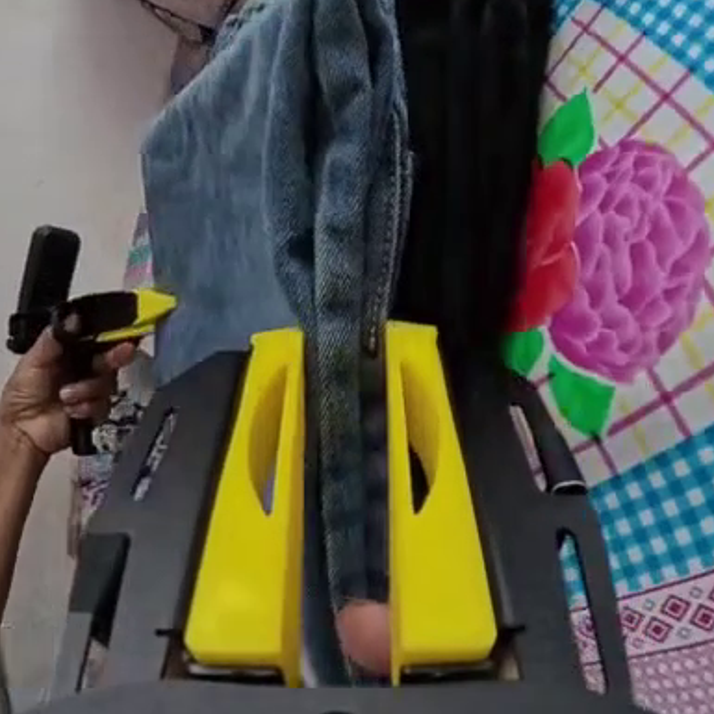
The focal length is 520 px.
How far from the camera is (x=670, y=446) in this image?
0.446 feet

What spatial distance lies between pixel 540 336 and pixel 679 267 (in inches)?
2.36

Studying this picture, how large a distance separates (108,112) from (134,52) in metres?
0.196

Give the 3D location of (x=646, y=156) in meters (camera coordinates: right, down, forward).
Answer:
(0.096, -0.066, 0.151)

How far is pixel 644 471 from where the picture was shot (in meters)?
0.143

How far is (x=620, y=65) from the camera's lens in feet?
0.526

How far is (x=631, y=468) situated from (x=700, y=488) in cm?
2.4

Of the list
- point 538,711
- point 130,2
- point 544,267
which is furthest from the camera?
point 130,2

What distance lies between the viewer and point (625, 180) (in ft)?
0.519

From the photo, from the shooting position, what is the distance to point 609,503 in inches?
6.00

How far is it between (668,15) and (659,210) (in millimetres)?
73

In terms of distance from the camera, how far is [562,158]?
0.609ft

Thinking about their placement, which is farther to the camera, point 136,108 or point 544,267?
point 136,108

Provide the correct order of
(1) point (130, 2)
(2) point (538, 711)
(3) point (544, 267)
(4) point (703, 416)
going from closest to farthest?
1. (2) point (538, 711)
2. (4) point (703, 416)
3. (3) point (544, 267)
4. (1) point (130, 2)

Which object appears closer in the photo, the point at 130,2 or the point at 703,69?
the point at 703,69

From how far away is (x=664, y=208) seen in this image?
0.144 metres

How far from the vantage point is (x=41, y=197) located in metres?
1.336

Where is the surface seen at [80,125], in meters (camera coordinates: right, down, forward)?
(-0.810, -0.677, 1.326)

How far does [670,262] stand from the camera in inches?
5.59

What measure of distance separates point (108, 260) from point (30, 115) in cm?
49.8

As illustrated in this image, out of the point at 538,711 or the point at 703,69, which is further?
the point at 703,69

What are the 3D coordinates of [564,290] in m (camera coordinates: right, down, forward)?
(0.075, -0.024, 0.180)

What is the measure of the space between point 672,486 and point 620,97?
133 millimetres
